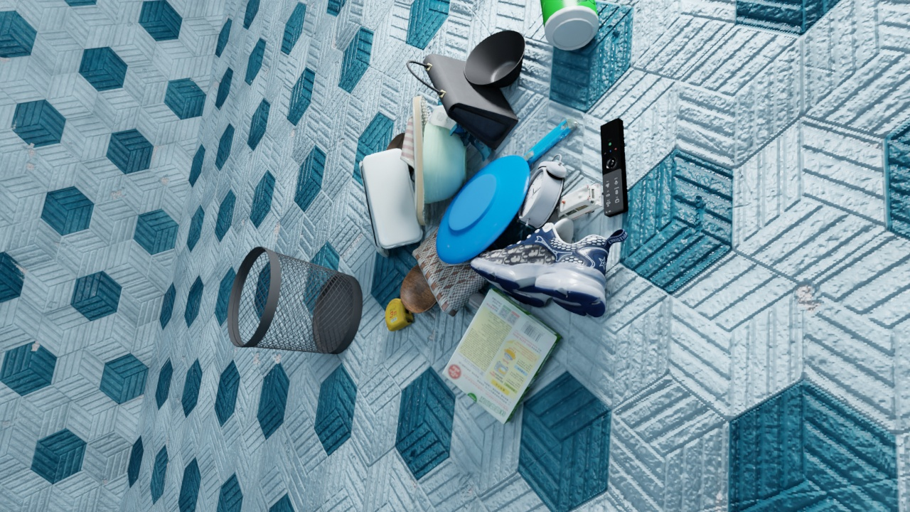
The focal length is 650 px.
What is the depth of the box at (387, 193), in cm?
137.6
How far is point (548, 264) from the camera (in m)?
0.94
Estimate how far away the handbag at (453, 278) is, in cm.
118.4
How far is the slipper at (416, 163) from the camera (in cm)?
130.4
